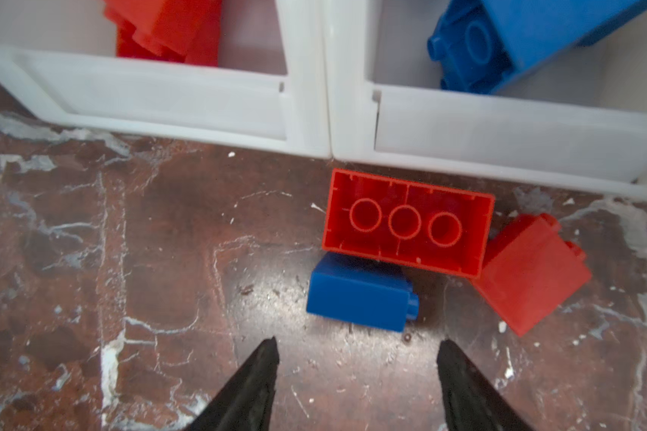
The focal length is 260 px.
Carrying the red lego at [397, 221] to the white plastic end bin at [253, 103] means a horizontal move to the left in the frame.
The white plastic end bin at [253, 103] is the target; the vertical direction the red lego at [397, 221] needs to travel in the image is up.
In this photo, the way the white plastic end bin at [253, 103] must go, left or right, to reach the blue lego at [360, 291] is right.
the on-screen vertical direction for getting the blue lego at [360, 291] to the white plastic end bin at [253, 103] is up
